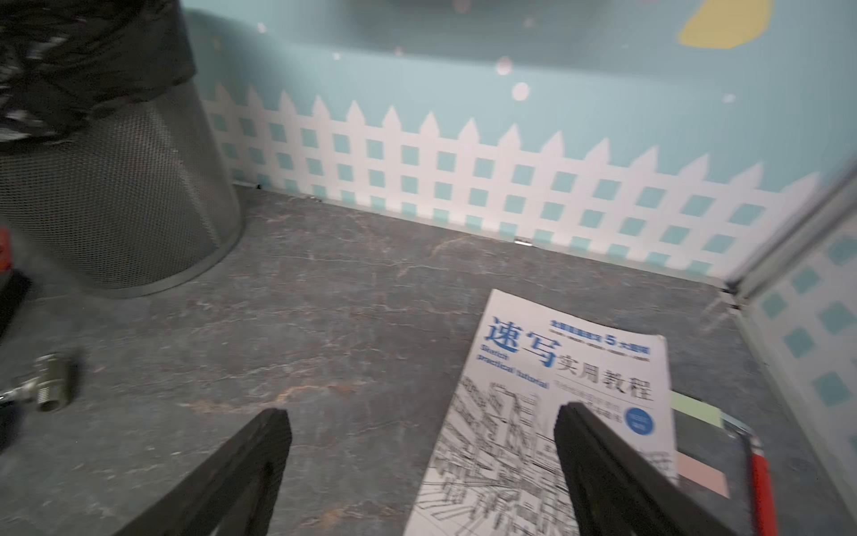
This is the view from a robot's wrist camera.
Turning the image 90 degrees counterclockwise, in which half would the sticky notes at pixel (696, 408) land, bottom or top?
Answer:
top
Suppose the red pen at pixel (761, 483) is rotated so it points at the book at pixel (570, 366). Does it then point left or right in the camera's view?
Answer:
left
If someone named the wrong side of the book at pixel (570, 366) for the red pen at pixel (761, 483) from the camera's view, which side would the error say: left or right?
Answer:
left
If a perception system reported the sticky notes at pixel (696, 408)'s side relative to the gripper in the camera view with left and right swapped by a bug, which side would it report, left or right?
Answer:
left
